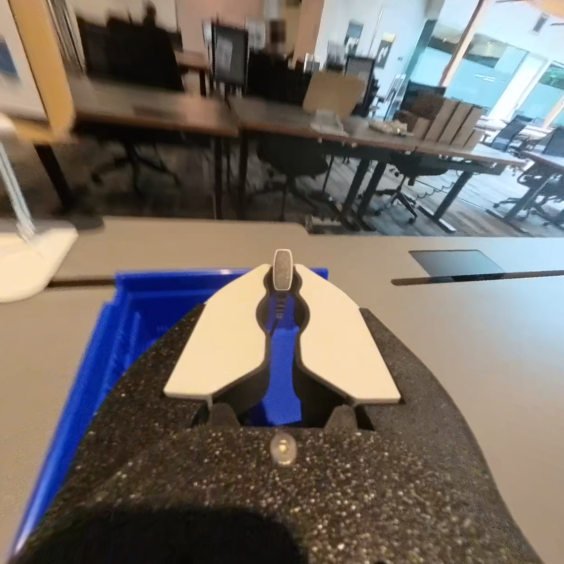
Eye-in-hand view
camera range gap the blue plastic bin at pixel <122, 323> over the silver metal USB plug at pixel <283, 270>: 0.1 metres
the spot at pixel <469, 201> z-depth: 3.4 metres
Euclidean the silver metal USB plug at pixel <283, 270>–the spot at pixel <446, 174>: 4.6 metres
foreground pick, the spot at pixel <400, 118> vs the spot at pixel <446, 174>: the spot at pixel <400, 118>
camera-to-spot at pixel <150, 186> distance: 2.1 metres
